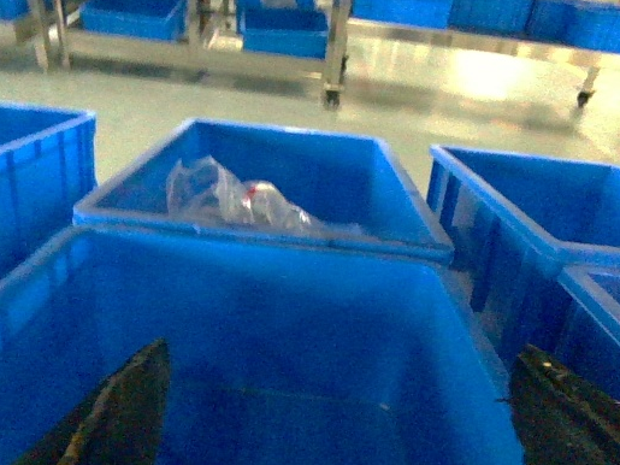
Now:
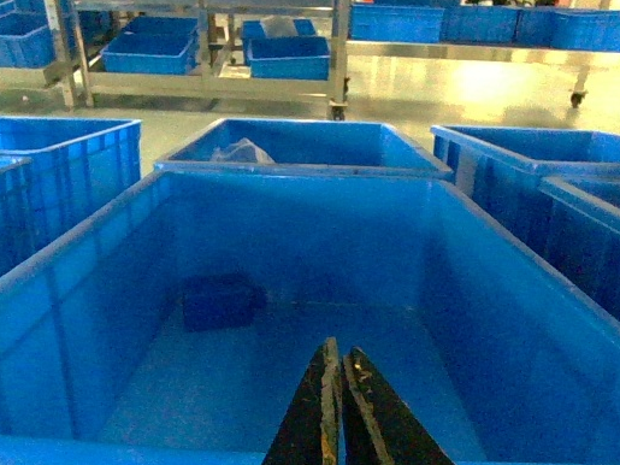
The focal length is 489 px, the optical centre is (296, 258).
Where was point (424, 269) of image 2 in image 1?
[406, 372]
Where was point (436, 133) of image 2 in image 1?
[435, 156]
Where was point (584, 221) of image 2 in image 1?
[617, 350]
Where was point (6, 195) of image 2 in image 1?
out of view
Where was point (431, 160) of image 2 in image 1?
[427, 221]
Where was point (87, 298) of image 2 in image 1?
out of view
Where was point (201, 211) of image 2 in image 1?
[132, 279]
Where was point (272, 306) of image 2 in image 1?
[217, 396]
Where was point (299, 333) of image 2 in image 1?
[244, 445]
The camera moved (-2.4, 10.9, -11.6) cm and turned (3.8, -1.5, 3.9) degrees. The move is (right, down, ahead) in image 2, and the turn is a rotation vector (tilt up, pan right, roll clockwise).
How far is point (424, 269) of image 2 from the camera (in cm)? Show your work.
Same point in image 1: (406, 372)
Lens distortion: small
With the camera's turn undone = (406, 372) rotated by (-3.8, 1.5, -3.9) degrees = (430, 399)
Parallax in y = 399 − 269 = 130 px
Pixels from centre = 399 − 258 = 141 px
Depth = (focal length × move down − pixels from centre × move ahead) / parallax = (489 × 10.9 − 141 × (-11.6)) / 130 = (5330.1 − (-1635.6)) / 130 = 6965.7 / 130 = 53.6 cm
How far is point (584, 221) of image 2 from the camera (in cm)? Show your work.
Same point in image 1: (617, 350)
Lens distortion: small
With the camera's turn undone = (617, 350) rotated by (-3.8, 1.5, -3.9) degrees = (647, 363)
Parallax in y = 363 − 221 = 142 px
Pixels from centre = 363 − 258 = 105 px
Depth = (focal length × move down − pixels from centre × move ahead) / parallax = (489 × 10.9 − 105 × (-11.6)) / 142 = (5330.1 − (-1218)) / 142 = 6548.1 / 142 = 46.1 cm
